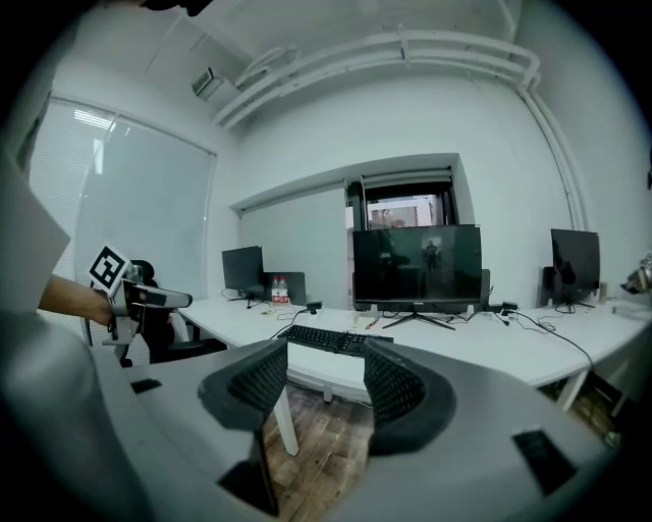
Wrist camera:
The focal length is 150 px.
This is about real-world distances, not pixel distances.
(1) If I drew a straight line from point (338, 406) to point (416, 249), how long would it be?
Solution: About 118.8 cm apart.
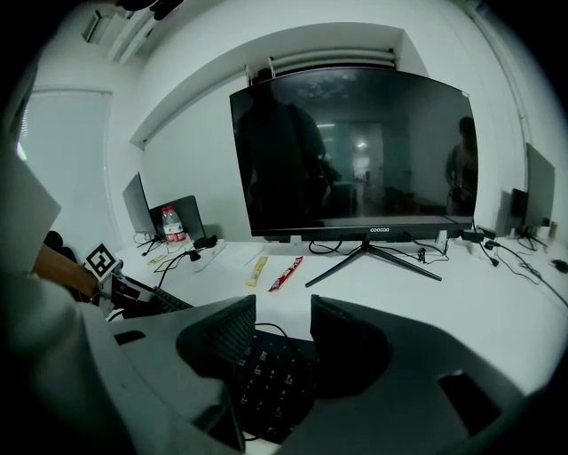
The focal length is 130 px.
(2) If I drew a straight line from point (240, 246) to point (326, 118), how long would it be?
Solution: About 50.1 cm apart.
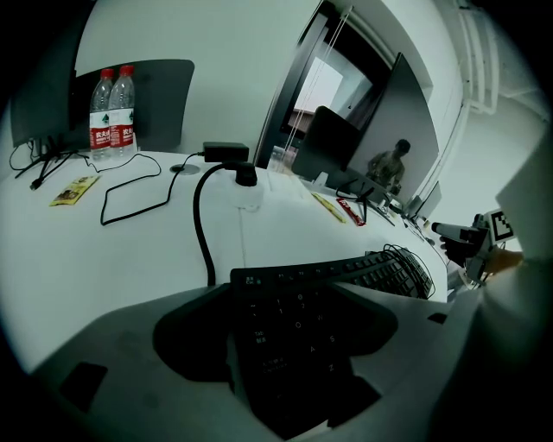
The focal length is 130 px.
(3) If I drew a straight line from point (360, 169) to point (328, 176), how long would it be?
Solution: About 16.9 cm apart.
